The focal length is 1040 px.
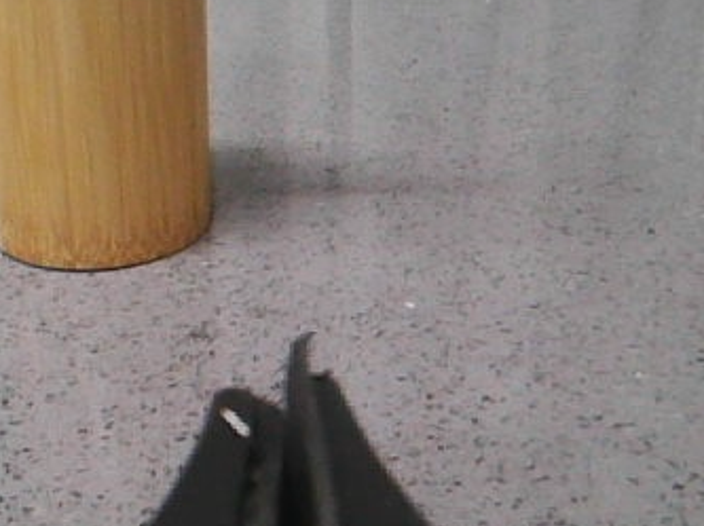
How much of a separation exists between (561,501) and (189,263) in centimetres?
15.3

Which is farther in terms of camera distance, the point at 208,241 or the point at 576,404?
the point at 208,241

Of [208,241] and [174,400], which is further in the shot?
[208,241]

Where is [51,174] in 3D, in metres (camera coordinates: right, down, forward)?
(-0.097, -0.028, 0.328)

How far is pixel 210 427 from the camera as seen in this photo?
0.102 m

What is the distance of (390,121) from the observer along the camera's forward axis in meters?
0.480

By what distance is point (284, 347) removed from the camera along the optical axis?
306mm

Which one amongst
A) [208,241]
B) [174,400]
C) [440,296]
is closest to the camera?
[174,400]

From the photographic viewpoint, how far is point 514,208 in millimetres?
396

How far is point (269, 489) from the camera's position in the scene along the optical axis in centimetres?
9.1

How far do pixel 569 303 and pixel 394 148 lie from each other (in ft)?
0.461

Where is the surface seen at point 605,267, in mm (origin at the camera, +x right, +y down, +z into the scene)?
(83, 1, 355)

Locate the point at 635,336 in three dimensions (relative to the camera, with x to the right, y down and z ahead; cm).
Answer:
(8.2, 2.1, 31.6)

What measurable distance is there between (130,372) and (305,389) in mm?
190

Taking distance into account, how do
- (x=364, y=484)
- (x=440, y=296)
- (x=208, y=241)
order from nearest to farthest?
(x=364, y=484)
(x=440, y=296)
(x=208, y=241)

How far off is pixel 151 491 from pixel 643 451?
12.0cm

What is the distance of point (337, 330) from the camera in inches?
12.41

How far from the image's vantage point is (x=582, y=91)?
20.40 inches

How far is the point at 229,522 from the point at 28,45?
0.255 metres

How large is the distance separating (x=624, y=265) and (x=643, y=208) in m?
0.049

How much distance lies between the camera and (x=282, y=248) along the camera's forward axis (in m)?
0.364

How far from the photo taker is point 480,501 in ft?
0.821

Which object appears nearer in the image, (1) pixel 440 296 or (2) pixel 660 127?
(1) pixel 440 296
